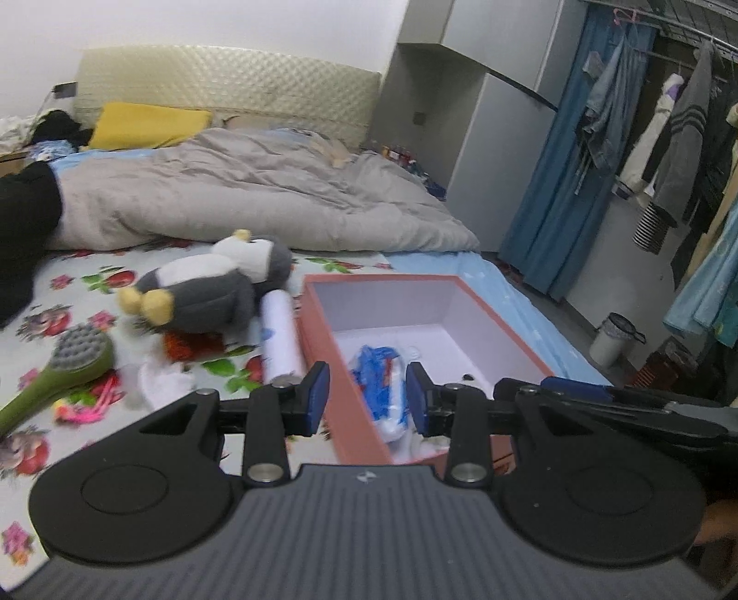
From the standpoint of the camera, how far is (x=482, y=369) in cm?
60.0

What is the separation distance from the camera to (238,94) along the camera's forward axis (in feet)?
5.271

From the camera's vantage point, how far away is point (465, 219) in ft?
7.329

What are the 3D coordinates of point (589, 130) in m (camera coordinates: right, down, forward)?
(0.949, -0.682, 1.133)

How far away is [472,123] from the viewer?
179.2 cm

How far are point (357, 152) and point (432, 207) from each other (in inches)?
38.88

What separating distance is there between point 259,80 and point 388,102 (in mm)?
826

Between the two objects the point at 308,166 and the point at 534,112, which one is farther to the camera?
the point at 534,112

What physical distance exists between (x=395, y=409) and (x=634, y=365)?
2191 millimetres

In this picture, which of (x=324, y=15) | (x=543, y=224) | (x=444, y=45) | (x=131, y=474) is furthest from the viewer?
(x=543, y=224)

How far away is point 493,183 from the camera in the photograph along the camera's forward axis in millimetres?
2134

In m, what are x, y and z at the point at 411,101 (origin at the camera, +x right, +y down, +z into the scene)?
(0.289, -1.254, 2.035)

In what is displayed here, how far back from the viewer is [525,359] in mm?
504

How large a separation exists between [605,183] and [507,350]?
1.935 m

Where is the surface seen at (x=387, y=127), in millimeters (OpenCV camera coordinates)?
(131, -1065, 2082)

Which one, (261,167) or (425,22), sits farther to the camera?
(425,22)

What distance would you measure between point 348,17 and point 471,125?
1015 mm

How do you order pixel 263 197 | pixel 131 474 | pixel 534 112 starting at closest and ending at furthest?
pixel 131 474, pixel 263 197, pixel 534 112

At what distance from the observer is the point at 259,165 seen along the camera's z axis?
1.023 meters

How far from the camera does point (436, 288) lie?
0.657 metres

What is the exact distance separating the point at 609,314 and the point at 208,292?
2.217 metres

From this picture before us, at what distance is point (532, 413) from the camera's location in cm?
8.0

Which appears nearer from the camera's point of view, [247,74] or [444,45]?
[444,45]
